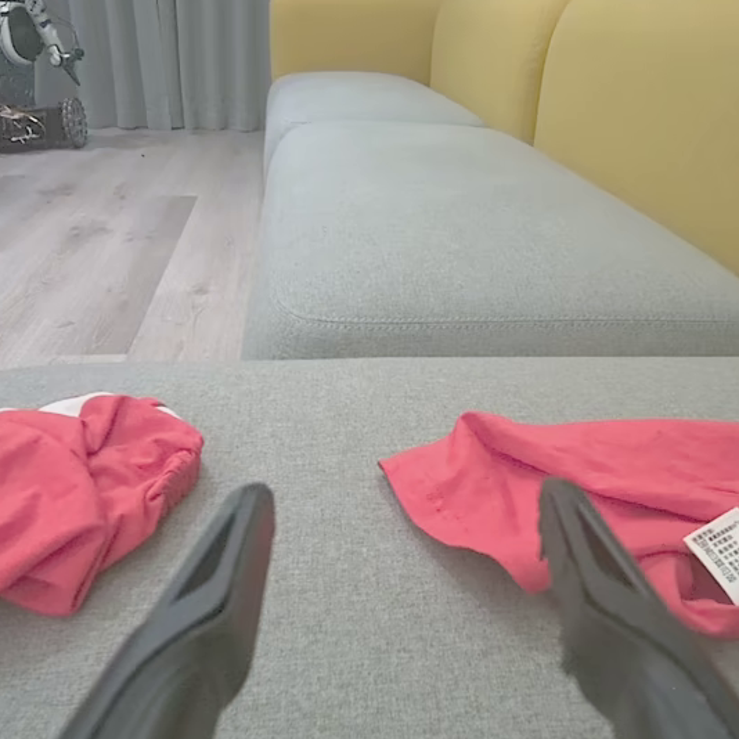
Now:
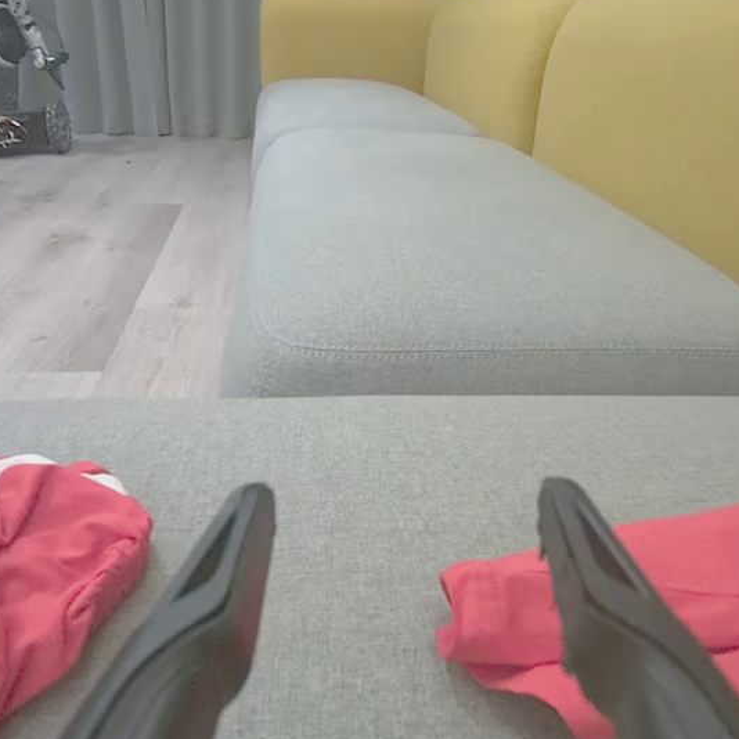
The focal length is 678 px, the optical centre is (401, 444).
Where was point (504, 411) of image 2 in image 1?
[489, 366]
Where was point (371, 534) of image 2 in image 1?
[374, 454]
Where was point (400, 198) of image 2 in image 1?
[404, 187]
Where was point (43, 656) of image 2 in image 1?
[130, 526]
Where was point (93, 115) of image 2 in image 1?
[107, 110]
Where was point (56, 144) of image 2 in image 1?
[72, 139]
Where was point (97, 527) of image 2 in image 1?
[162, 442]
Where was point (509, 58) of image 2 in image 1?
[511, 50]
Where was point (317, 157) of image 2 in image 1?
[327, 149]
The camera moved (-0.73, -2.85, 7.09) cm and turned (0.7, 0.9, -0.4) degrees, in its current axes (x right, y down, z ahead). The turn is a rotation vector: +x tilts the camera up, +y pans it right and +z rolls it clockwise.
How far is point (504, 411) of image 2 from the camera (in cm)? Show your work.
Match in image 1: (489, 366)
Lens distortion: small
Without the rotation = (489, 366) rotated by (-0.7, -0.9, 0.4) degrees = (479, 375)
Parallax in y = 375 - 411 = -36 px
Pixels from centre = 375 - 444 = -69 px
Depth = (focal length * move down - pixels from centre * move ahead) / parallax = (678 * (-2.85) - (-69) * 7.09) / (-36) = (-1932.3 - (-489.21)) / (-36) = -1443.09 / (-36) = 40.1 cm
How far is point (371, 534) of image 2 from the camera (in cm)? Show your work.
Match in image 1: (374, 454)
Lens distortion: small
Without the rotation = (374, 454) rotated by (-0.7, -0.9, 0.4) degrees = (363, 462)
Parallax in y = 462 - 534 = -72 px
Pixels from centre = 462 - 444 = 18 px
Depth = (focal length * move down - pixels from centre * move ahead) / parallax = (678 * (-2.85) - 18 * 7.09) / (-72) = (-1932.3 - 127.62) / (-72) = -2059.92 / (-72) = 28.6 cm
